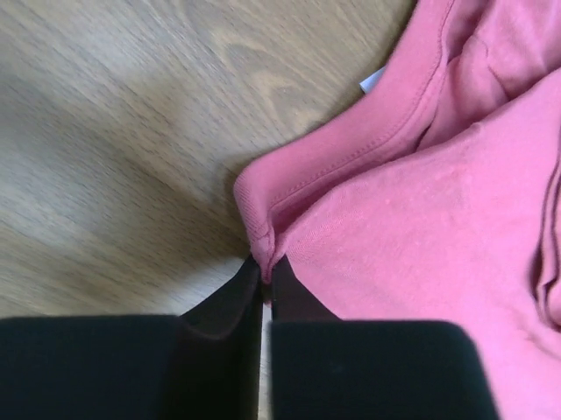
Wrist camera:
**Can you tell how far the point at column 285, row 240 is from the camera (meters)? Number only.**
0.148

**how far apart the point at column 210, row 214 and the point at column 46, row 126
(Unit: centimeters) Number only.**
6.5

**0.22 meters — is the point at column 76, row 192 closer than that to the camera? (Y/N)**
Y

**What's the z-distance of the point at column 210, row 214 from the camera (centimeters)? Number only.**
14.5

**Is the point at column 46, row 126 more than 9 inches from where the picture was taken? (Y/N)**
N

